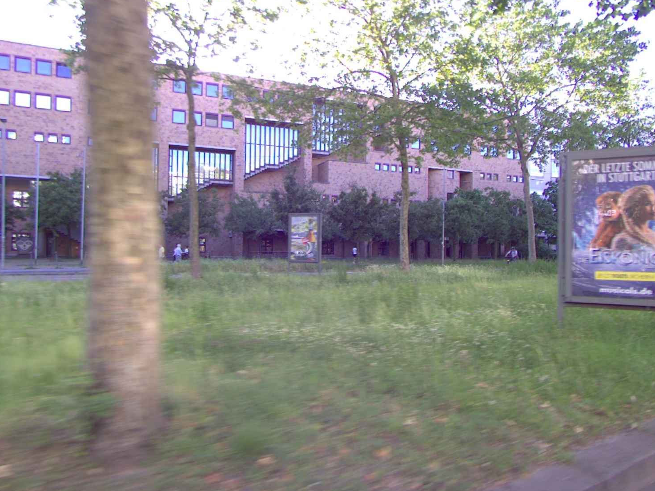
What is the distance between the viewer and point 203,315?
5.70 meters

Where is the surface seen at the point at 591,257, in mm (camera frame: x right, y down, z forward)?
(3403, 151, 5835)

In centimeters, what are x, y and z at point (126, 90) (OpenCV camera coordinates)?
(-110, -81, 234)

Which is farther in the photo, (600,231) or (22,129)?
(22,129)

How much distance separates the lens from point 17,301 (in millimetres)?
9149

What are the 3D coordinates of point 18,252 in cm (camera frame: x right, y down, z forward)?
(-2767, 58, 3784)

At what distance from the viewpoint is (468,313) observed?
22.0 feet

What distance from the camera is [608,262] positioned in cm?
578

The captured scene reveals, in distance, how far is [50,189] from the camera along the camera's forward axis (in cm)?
3753

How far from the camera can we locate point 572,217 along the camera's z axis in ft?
19.3

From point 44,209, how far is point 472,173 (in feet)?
172

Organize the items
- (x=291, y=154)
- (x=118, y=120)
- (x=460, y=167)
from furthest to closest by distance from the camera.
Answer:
(x=460, y=167) → (x=291, y=154) → (x=118, y=120)

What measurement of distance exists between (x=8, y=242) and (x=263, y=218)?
27266mm

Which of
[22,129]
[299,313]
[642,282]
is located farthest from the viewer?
[22,129]

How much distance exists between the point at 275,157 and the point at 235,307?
4906 centimetres

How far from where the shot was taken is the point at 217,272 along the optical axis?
15019 mm

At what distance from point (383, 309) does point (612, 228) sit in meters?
3.36

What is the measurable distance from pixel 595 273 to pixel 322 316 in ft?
12.0

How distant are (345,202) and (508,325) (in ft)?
89.9

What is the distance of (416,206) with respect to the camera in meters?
35.0

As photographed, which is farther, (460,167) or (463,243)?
(460,167)

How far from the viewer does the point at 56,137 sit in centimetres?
4321
